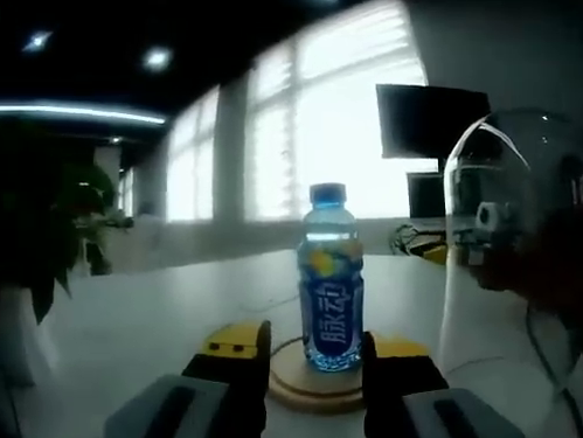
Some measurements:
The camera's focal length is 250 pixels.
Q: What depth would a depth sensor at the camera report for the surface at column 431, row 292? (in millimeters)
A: 494mm
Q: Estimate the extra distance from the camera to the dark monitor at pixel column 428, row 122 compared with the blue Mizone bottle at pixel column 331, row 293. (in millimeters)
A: 735mm
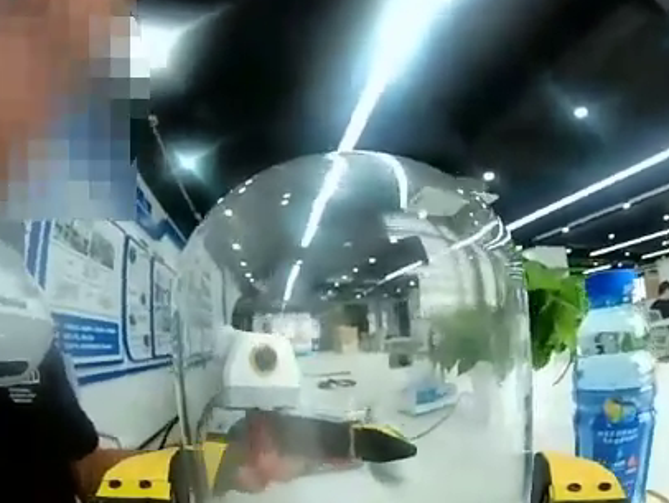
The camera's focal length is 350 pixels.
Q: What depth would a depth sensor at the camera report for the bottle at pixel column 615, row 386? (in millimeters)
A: 158mm
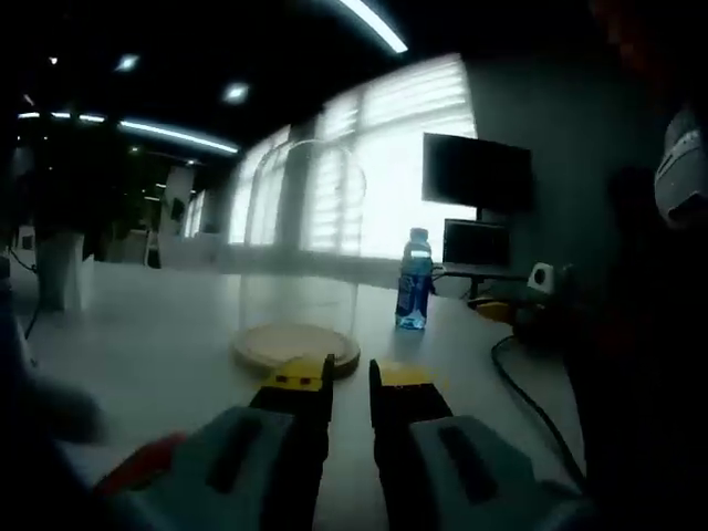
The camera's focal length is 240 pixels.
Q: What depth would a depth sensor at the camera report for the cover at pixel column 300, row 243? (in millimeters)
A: 259mm
